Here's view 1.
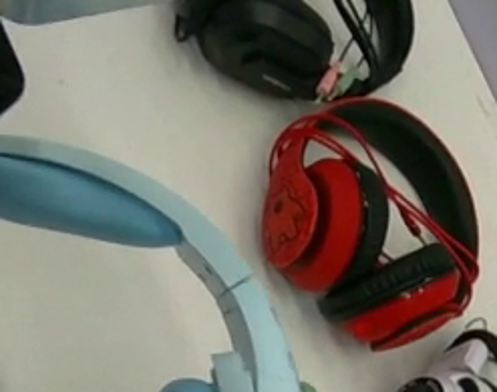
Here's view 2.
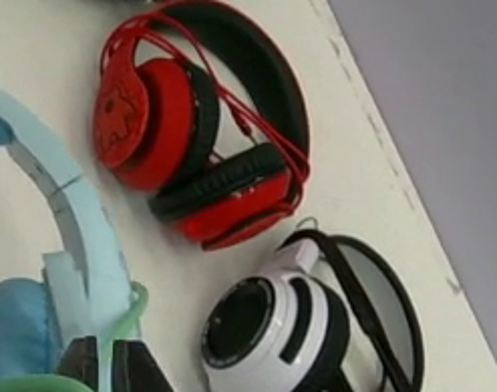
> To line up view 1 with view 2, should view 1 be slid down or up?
up
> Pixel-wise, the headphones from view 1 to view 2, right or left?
left
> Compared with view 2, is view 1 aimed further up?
yes
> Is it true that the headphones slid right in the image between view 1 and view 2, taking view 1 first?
no
